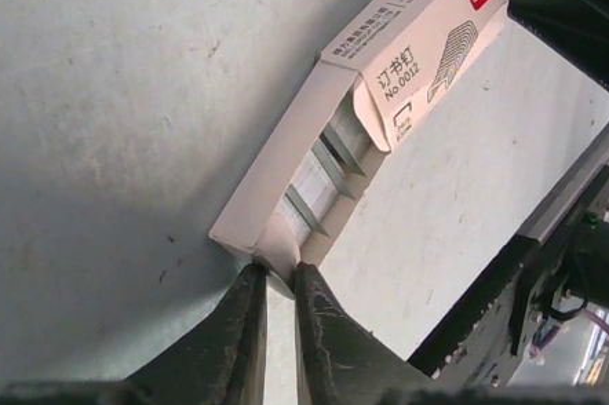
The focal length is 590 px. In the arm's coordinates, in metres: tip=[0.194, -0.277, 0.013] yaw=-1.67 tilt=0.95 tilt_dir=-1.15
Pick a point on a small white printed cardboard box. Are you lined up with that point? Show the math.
Small white printed cardboard box: pixel (389, 69)
Going straight down, the gripper lands at: (252, 262)
Gap right in the picture ≈ 0.030 m
Gap up in the picture ≈ 0.047 m
Picture right, in the arm's axes = (cos(yaw), sin(yaw)) = (cos(-1.67), sin(-1.67)) = (-0.099, -0.995)
Picture up, in the arm's axes = (-sin(yaw), cos(yaw)) = (0.995, -0.099)
Move = gap right × picture right + gap up × picture up = 0.030 × (-0.099, -0.995) + 0.047 × (0.995, -0.099) = (0.044, -0.035) m
Goal = tip + move = (0.194, -0.277) + (0.044, -0.035) = (0.238, -0.312) m
Length of the move = √(0.044² + (-0.035)²) = 0.056 m
Lined up (within 0.02 m)? 0.056 ≥ 0.02, so no
